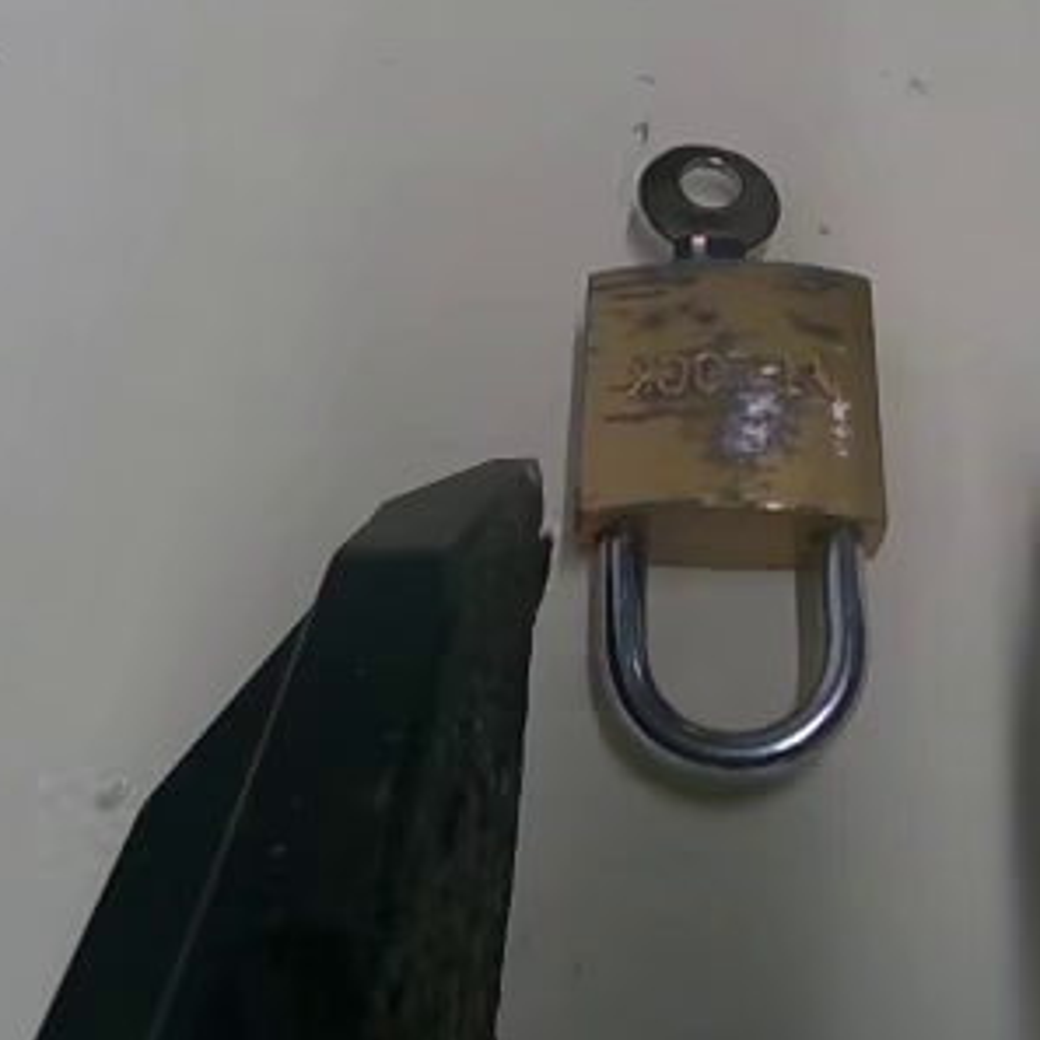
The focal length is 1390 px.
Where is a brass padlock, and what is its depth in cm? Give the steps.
Location: (730, 407)
Edge pixels: (579, 460), (880, 460)
Size in pixels = 880 - 579 = 301 px
Physical size ~ 2.2 cm
Distance from the camera = focal length * physical size / size in pixels = 1390 * 2.2 / 301 = 10.2 cm
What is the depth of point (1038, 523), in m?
0.11
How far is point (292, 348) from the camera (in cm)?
11.7
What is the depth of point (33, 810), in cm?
9.8
